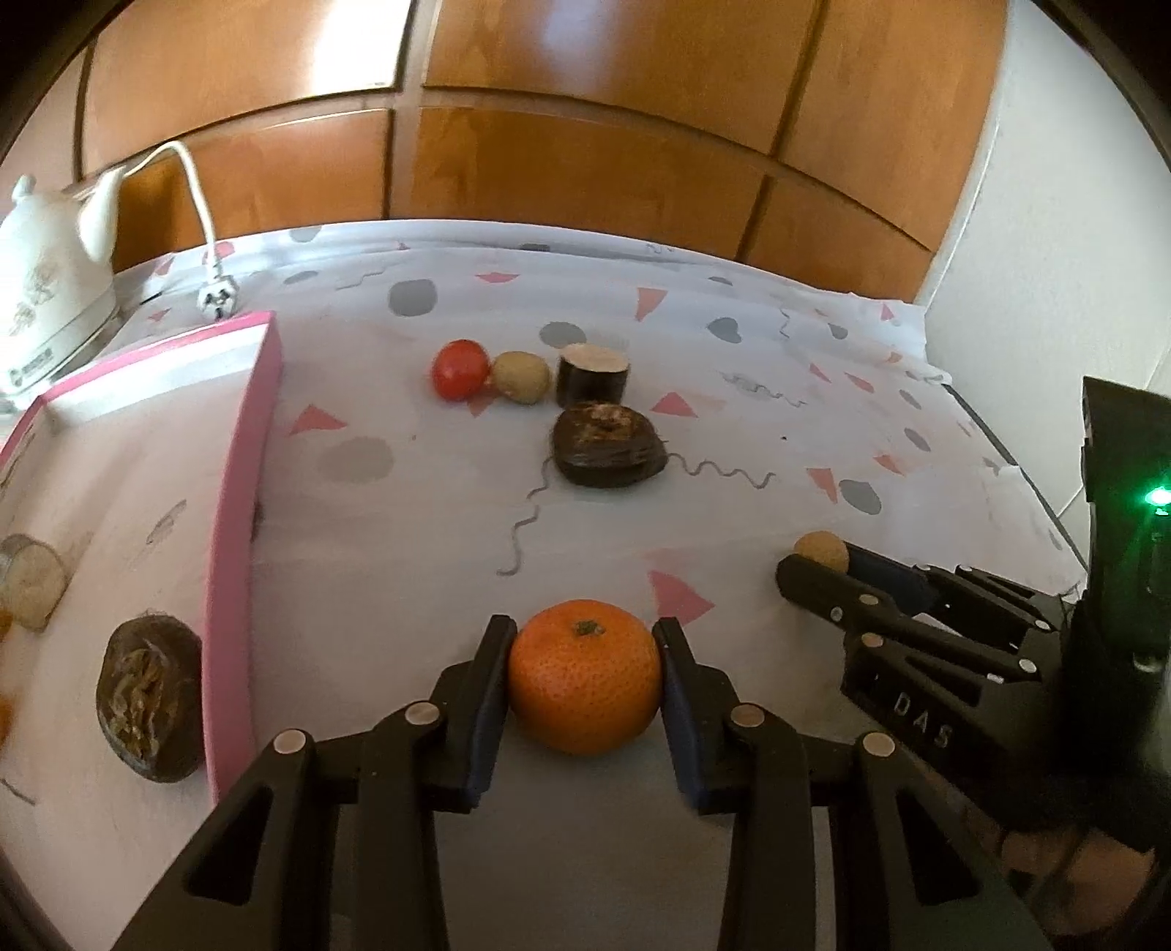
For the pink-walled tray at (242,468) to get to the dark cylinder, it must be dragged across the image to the right.
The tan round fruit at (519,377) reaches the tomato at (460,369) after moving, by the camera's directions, 2.6 cm to the left, 0.2 cm up and 0.9 cm back.
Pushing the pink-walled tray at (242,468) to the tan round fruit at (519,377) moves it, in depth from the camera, farther
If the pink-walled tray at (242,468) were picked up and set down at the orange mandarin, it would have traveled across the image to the right.
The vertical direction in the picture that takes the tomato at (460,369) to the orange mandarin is down.
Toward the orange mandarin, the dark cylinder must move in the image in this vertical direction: down.
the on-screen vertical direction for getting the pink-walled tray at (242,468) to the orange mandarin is down
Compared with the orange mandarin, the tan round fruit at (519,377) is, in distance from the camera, farther.
